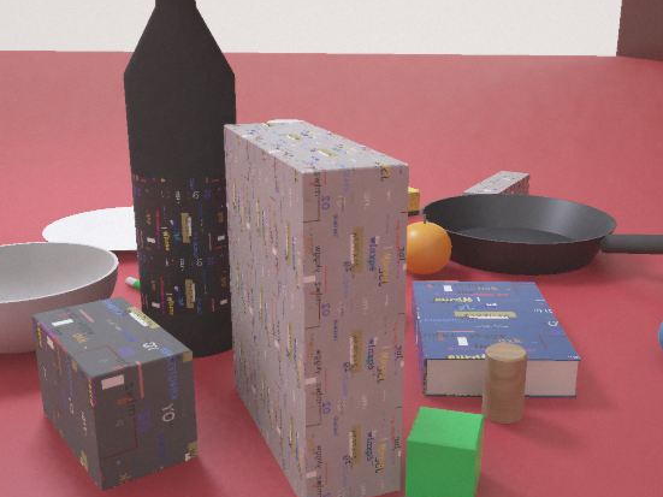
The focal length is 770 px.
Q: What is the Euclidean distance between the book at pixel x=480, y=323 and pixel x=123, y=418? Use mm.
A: around 307 millimetres
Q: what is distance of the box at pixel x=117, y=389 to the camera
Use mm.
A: around 471 millimetres
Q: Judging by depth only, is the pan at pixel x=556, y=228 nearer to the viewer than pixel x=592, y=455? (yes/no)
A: no
